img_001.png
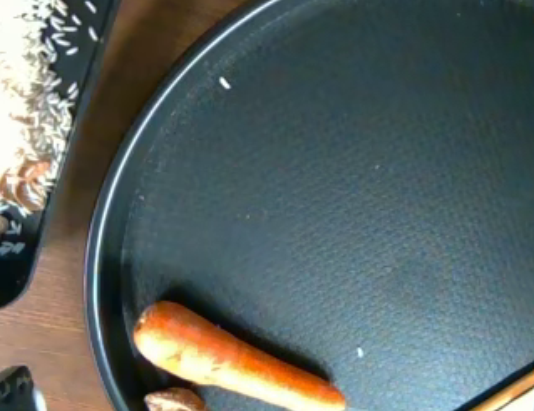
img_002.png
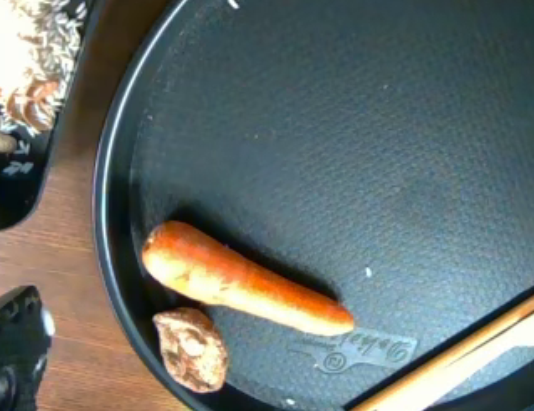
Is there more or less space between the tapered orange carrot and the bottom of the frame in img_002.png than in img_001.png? More
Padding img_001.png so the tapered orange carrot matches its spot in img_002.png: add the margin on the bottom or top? Bottom
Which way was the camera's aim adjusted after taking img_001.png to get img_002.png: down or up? Down
